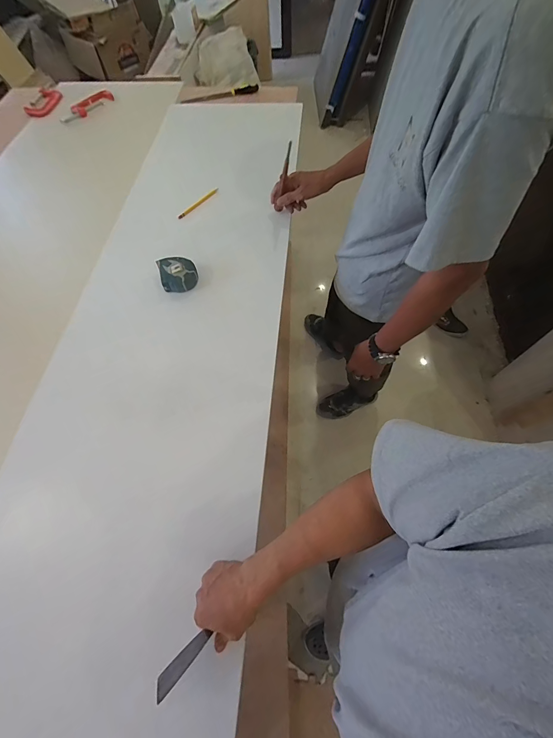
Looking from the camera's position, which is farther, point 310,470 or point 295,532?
point 310,470

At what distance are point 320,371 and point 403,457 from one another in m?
1.361

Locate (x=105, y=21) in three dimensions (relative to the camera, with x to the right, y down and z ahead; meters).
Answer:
(-0.923, -1.879, 1.723)

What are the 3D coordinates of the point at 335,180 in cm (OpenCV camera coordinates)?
(14.5, -46.1, 78.1)

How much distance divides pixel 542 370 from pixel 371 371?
78.9 centimetres

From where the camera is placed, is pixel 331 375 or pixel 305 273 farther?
pixel 305 273

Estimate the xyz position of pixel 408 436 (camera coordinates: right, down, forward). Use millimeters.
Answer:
(120, 61, 290)

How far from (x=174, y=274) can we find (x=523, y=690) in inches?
31.17

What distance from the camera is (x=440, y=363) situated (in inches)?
62.09

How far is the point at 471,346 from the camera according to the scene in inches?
63.33

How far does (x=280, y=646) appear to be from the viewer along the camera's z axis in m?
1.096

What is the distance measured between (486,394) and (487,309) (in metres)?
0.477

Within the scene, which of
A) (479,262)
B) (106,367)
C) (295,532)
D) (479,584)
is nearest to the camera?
(479,584)

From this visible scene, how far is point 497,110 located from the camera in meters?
0.306

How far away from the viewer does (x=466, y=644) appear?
0.547 ft

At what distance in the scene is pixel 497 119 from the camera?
0.310 meters

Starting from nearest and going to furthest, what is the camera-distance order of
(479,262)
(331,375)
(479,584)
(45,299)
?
(479,584), (479,262), (45,299), (331,375)

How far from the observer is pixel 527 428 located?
4.122ft

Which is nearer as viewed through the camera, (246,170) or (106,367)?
(106,367)

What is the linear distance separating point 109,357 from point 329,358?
1.099 metres

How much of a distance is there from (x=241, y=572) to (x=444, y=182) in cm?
55.6

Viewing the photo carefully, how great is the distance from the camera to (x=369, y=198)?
0.596 m

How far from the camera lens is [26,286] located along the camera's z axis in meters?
1.161
